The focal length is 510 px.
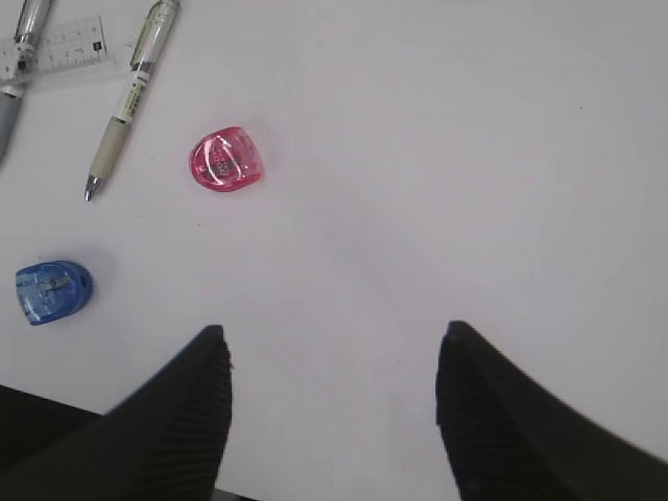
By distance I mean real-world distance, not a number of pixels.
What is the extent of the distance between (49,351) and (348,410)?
195 mm

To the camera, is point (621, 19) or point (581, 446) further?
point (621, 19)

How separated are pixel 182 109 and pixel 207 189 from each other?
5.4 cm

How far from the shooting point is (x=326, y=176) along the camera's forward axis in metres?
0.34

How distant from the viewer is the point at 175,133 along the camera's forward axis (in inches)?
13.11

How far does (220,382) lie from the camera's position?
0.11 metres

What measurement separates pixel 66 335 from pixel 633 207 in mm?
376

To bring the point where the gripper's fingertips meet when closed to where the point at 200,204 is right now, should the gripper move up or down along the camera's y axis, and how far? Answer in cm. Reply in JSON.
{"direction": "up", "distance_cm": 4.3}

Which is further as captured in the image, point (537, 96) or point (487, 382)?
point (537, 96)

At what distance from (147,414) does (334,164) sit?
0.27 meters

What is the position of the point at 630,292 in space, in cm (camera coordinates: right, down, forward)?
(19.3, 4.1, 33.8)

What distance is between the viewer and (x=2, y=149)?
1.066ft

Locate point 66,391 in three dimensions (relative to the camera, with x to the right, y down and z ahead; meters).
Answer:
(-0.172, 0.103, 0.331)

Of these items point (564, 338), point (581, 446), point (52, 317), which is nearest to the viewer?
point (581, 446)

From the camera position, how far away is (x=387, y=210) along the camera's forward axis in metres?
0.34

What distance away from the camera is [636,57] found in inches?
13.34

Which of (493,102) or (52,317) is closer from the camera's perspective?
(52,317)

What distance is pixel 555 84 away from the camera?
0.34 metres

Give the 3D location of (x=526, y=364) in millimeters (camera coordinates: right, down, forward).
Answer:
(125, 88, 337)

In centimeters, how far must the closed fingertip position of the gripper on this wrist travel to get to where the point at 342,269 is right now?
21.4

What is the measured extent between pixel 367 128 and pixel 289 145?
0.05 meters

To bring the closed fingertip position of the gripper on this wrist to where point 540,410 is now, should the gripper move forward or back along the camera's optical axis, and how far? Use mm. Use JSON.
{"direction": "back", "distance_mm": 41}

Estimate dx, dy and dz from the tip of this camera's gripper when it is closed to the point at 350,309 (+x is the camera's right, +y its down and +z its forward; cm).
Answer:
(1.1, 2.6, 21.4)

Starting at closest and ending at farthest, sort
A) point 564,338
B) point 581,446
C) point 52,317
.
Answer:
point 581,446 < point 52,317 < point 564,338

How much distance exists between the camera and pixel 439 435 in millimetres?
336

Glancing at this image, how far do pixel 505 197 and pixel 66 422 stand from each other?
31.9cm

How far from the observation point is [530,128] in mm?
338
